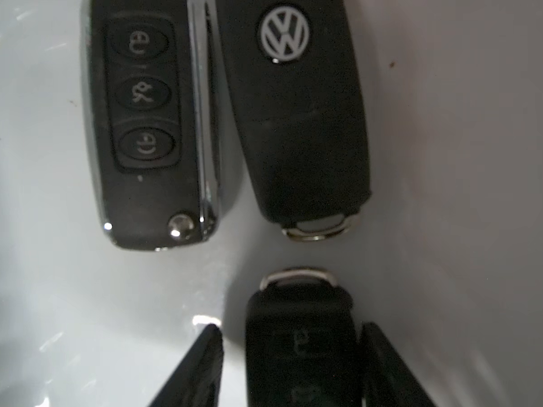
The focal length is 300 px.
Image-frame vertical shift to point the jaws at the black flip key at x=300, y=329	up
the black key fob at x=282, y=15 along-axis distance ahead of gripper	19 millimetres
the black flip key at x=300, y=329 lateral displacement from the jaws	right: 5 millimetres
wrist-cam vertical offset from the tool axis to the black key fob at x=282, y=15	up: 86 millimetres
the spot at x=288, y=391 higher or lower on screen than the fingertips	lower
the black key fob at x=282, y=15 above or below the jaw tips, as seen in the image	above
